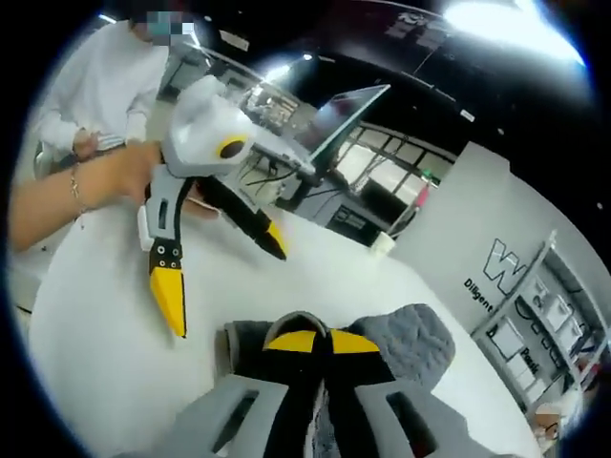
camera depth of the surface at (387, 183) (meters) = 3.775
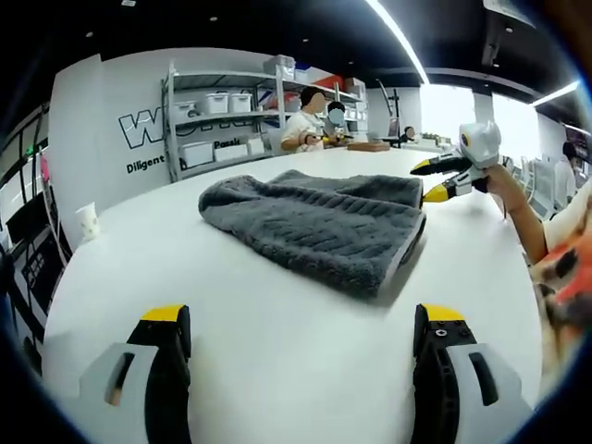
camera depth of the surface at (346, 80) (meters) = 4.266
